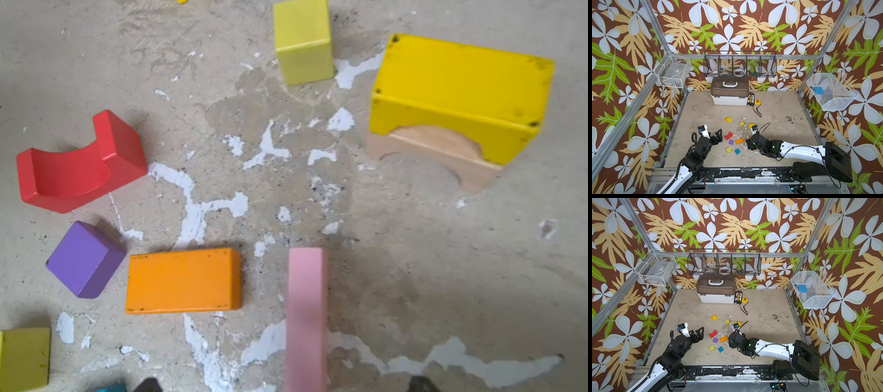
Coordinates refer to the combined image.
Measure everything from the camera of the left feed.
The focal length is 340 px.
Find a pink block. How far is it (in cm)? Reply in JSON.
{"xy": [306, 323], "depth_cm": 14.2}
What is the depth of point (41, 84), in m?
0.25
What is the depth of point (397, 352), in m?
0.16
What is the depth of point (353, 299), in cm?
16.9
